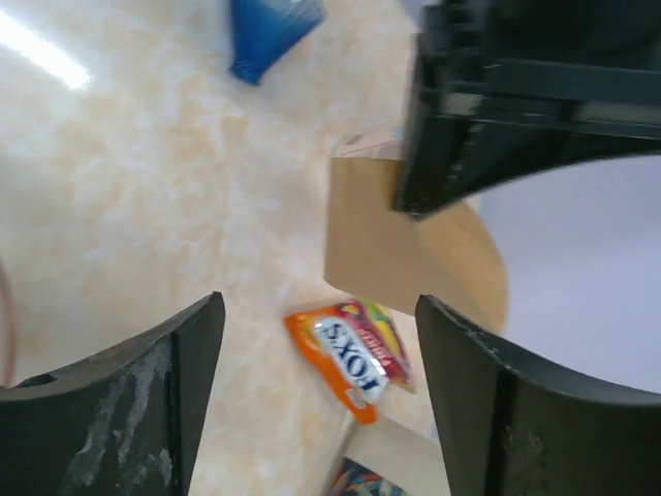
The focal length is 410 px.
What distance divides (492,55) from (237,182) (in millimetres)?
287

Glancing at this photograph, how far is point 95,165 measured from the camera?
0.292m

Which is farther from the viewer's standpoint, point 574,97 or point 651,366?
point 651,366

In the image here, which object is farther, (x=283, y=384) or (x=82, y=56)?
(x=283, y=384)

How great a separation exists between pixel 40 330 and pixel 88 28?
0.709 feet

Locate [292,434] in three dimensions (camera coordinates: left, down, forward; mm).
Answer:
(39, 189, 417)

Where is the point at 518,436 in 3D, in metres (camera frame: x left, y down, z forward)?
(-0.035, 0.034, 0.074)

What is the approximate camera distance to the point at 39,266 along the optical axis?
0.268 m

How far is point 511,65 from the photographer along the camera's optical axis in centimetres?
12.0

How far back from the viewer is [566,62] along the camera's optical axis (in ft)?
0.388

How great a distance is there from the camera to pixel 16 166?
0.852ft

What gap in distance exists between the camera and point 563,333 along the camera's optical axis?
0.548 meters

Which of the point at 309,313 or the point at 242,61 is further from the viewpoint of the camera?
the point at 309,313

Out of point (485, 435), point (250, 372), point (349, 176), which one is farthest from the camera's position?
point (250, 372)

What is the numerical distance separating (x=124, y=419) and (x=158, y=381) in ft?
0.051

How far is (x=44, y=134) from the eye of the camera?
0.271 m

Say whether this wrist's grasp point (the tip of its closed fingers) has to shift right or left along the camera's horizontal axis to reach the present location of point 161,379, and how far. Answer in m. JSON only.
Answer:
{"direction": "left", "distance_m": 0.035}

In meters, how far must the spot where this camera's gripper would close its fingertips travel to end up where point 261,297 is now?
0.253

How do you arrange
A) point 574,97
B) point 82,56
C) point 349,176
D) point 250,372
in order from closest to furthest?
point 574,97 → point 349,176 → point 82,56 → point 250,372

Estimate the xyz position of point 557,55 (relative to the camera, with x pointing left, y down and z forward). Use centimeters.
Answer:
(-6.9, -5.9, 12.1)

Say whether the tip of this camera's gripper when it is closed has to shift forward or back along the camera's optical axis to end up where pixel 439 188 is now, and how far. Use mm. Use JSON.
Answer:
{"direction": "forward", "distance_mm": 39}

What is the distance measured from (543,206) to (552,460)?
67.1cm

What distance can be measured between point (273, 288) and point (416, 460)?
0.214m

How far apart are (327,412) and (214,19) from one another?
1.353ft

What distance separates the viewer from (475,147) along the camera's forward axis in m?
0.164

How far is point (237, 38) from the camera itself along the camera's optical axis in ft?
1.157

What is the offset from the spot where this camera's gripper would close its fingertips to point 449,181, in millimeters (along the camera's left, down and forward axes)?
(-57, -52, 32)
